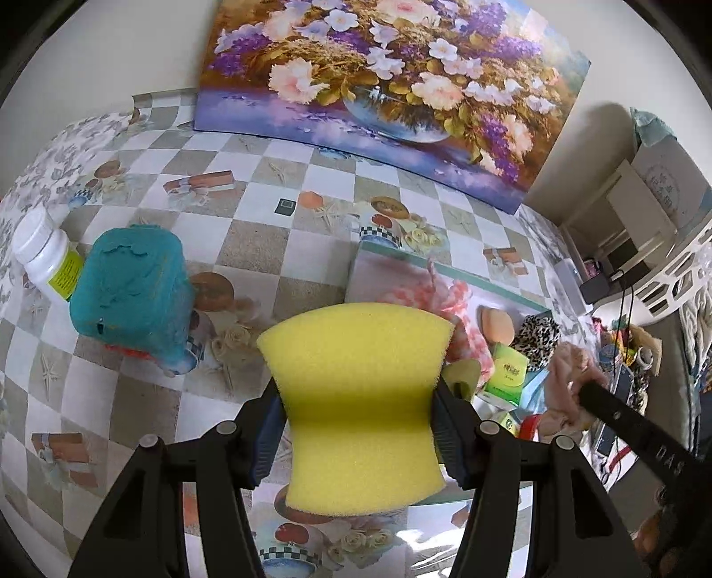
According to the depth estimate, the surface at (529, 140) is 0.34 meters from the camera.
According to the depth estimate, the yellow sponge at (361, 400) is 0.10 meters from the camera.
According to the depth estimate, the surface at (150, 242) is 0.14 meters from the camera.
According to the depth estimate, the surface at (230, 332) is 0.22 meters from the camera.
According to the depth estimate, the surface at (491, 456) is 0.06 meters from the camera.
